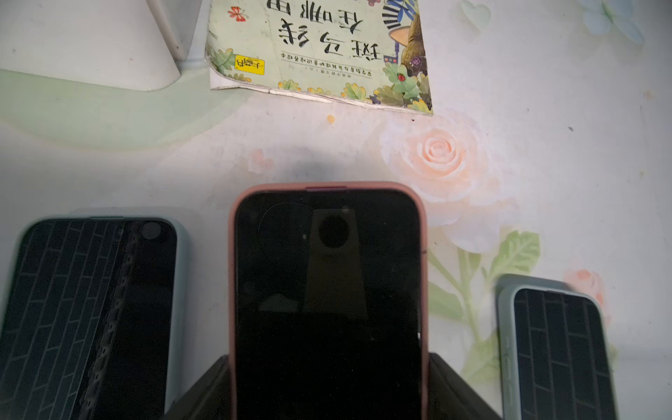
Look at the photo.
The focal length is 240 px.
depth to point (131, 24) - 118mm.
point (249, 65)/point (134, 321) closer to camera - Point (134, 321).
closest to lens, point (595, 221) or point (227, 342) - Point (227, 342).
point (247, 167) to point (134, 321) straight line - 95mm.
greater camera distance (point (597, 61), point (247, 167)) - Point (597, 61).
